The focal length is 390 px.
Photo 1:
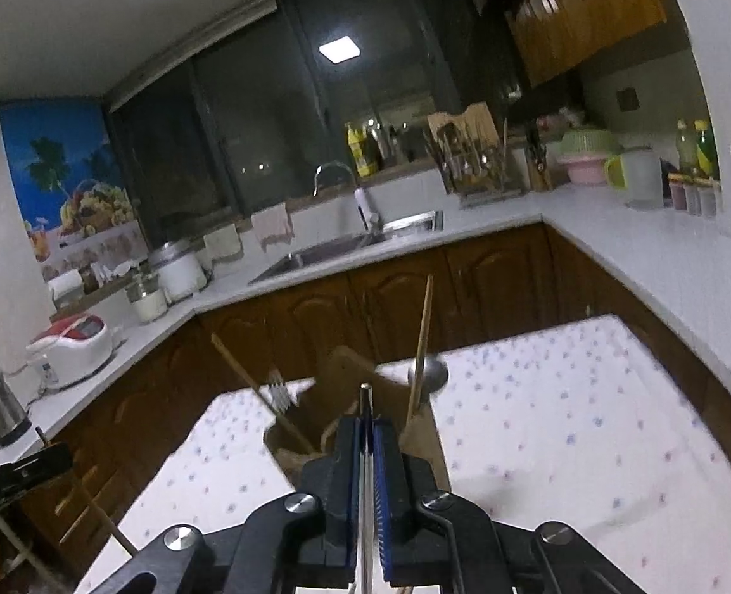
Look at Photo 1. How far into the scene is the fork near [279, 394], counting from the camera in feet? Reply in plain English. The fork near [279, 394] sits about 1.2 feet away.
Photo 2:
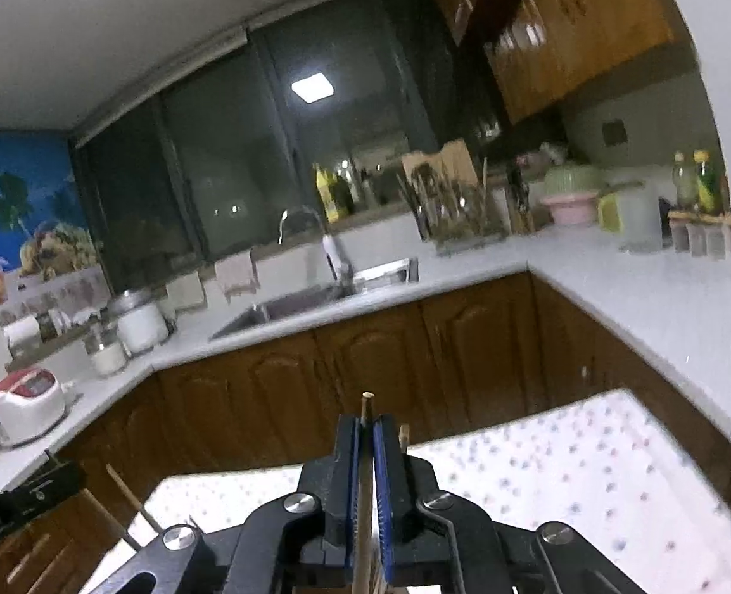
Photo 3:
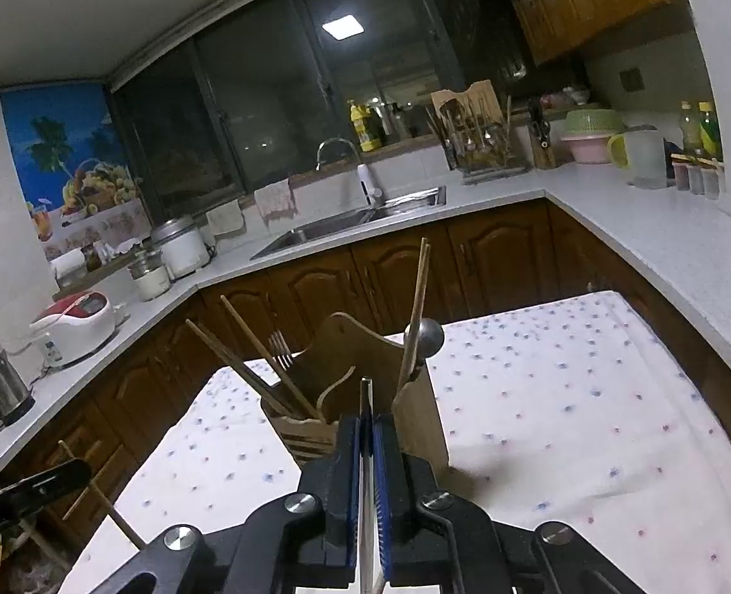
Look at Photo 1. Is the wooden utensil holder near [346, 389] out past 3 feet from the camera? No.
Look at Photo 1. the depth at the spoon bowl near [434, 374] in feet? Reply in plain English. Close to 1.1 feet.
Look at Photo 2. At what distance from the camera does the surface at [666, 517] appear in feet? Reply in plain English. Close to 0.8 feet.
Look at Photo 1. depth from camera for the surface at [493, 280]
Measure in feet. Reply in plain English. Estimated at 4.3 feet.
